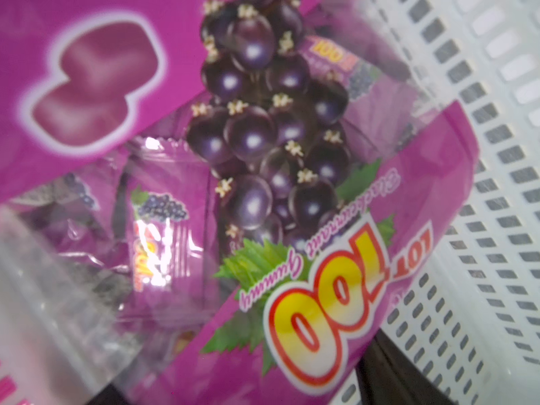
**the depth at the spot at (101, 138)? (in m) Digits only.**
0.064

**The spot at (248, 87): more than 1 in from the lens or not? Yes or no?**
Yes

